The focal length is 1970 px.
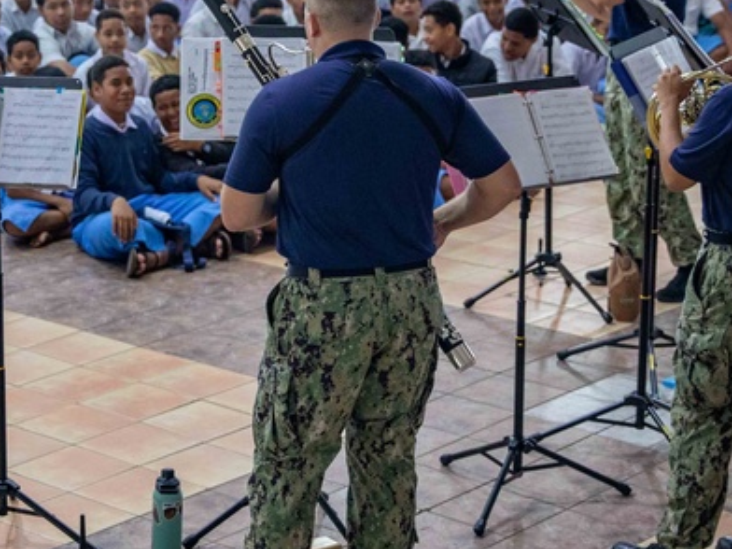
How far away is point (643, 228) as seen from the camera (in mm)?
7653

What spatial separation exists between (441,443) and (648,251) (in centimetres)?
94

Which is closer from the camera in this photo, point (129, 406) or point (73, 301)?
point (129, 406)

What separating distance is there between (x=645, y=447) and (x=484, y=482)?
2.16 ft

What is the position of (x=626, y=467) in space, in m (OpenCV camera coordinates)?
(0.85, 0.63, 6.46)

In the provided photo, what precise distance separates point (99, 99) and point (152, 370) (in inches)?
76.7

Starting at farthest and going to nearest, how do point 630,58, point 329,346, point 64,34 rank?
point 64,34 → point 630,58 → point 329,346

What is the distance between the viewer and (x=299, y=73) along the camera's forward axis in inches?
179

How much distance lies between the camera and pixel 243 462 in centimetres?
643

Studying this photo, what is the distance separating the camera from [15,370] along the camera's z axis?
735 centimetres

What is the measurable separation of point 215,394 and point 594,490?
1539 mm

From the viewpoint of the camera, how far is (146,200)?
8.90m

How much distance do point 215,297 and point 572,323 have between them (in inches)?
59.3

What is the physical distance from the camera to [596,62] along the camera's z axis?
1128cm

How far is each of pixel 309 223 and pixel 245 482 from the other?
1879mm

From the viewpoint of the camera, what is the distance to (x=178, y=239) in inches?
346

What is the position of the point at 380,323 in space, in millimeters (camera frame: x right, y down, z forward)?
(32, 115, 4612)

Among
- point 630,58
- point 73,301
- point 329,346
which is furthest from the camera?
point 73,301

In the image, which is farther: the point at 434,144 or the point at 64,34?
the point at 64,34

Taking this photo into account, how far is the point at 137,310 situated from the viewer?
8.13 meters

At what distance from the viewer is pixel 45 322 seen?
797 cm

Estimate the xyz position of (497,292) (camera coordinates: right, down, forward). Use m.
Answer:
(0.56, 0.08, 8.48)

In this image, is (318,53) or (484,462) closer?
(318,53)
